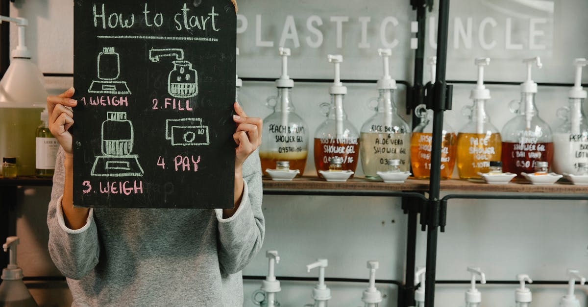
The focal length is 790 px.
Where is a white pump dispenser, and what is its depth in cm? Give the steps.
Pixel: (421, 287)
Edges: (419, 306), (420, 268)
Size in the image = √((420 - 419)² + (306 - 268)²) = 38 px
Physical size ≈ 11.4 cm
Distance = focal length × physical size / size in the image = 790 × 11.4 / 38 = 237.0 cm
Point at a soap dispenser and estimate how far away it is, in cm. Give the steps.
Pixel: (384, 130)
Edges: (379, 179), (388, 49)
Size in the image = √((388 - 379)² + (179 - 49)²) = 130 px
Physical size ≈ 37.9 cm
Distance = focal length × physical size / size in the image = 790 × 37.9 / 130 = 230.3 cm
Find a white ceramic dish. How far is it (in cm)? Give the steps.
Pixel: (542, 178)
Edges: (520, 173), (562, 176)
Size in the image = √((562 - 520)² + (176 - 173)²) = 42 px
Physical size ≈ 11.9 cm
Distance = focal length × physical size / size in the image = 790 × 11.9 / 42 = 223.8 cm
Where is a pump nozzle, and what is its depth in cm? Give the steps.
Pixel: (529, 81)
Edges: (526, 92), (535, 56)
Size in the image = √((535 - 526)² + (92 - 56)²) = 37 px
Physical size ≈ 10.7 cm
Distance = focal length × physical size / size in the image = 790 × 10.7 / 37 = 228.5 cm
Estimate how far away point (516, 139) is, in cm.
230.0
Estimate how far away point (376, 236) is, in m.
2.50
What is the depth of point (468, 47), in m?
2.46
